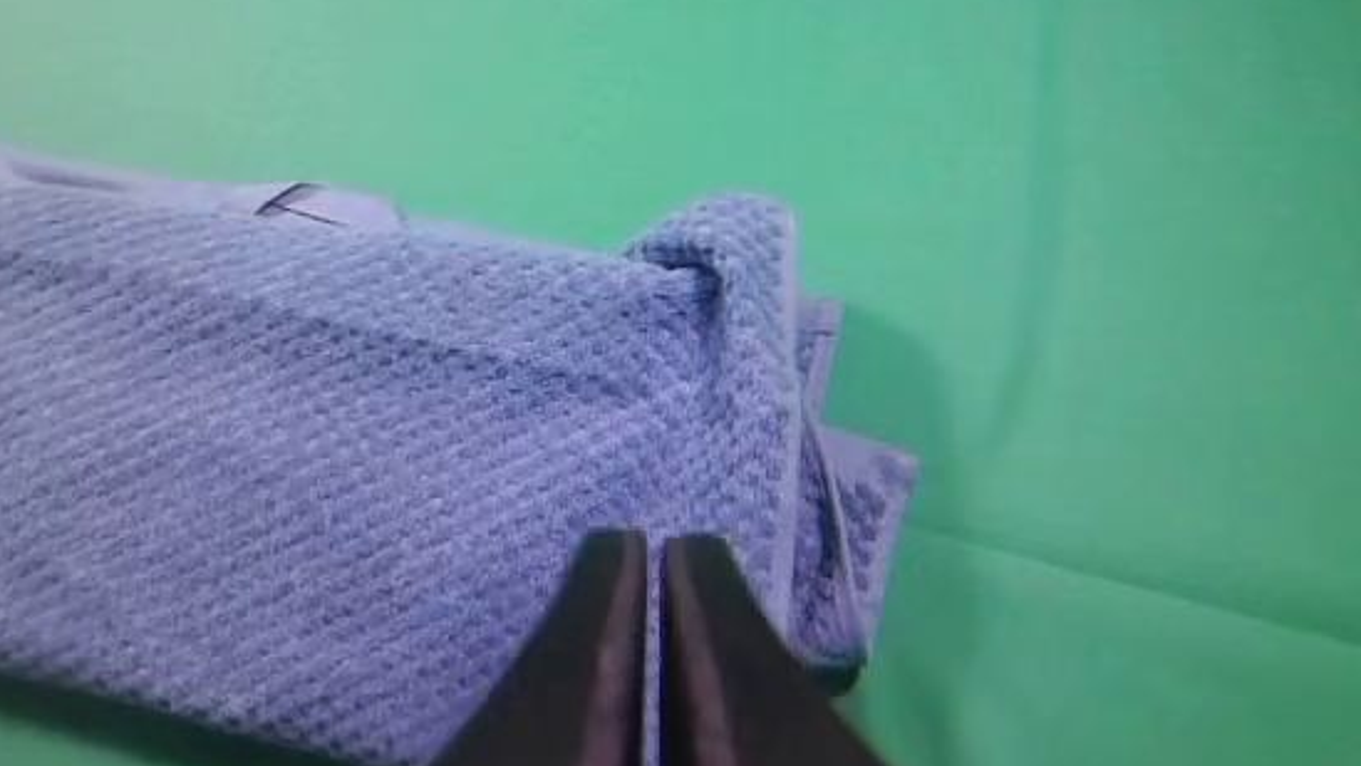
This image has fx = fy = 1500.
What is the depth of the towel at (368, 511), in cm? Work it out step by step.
Real span: about 19.3 cm
Opposite edges: (351, 760), (391, 204)
Span in the image = sqrt((391 - 351)^2 + (760 - 204)^2) = 557 px
Distance from the camera = focal length * real span / span in the image = 1500 * 19.3 / 557 = 52.0 cm
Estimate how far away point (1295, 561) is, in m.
0.50
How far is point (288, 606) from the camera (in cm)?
47.0
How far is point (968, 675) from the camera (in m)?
0.49
